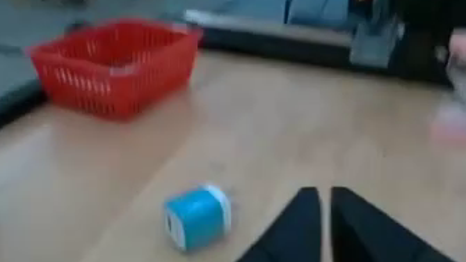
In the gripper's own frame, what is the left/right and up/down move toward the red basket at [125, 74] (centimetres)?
14.7 cm left, then 4.0 cm down
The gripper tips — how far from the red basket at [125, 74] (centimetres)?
32.8 cm
